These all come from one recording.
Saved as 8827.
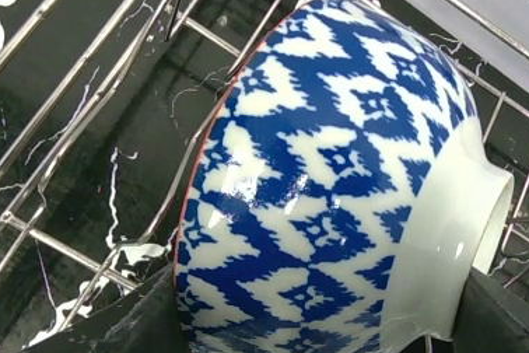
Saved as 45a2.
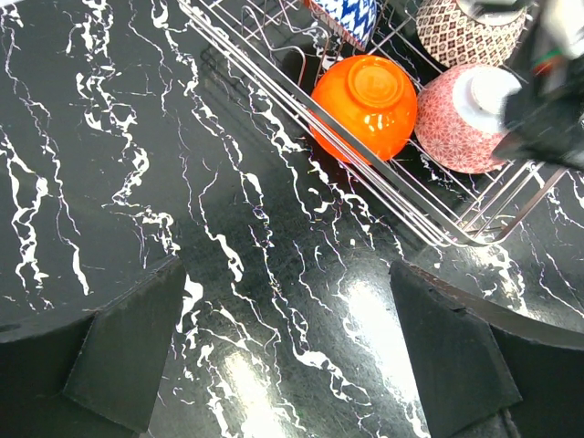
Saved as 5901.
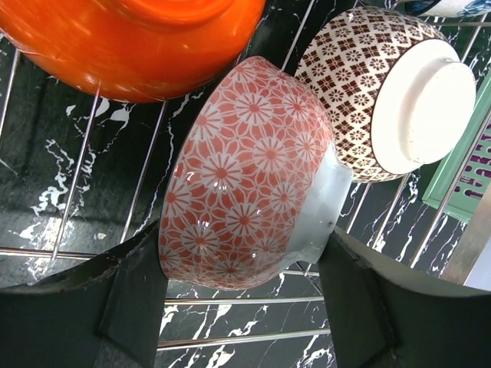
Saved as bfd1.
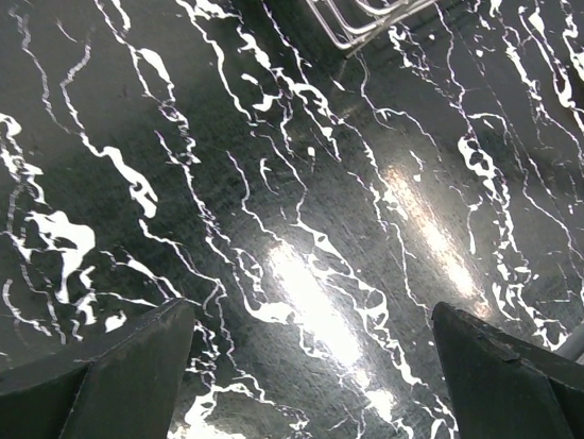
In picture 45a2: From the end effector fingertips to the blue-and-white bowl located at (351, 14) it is 0.27 m.
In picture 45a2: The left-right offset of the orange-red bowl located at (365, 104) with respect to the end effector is 0.06 m right.
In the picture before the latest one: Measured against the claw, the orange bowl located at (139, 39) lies left.
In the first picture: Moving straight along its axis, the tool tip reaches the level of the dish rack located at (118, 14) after 0.11 m.
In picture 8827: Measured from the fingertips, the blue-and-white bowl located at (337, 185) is 0.04 m away.
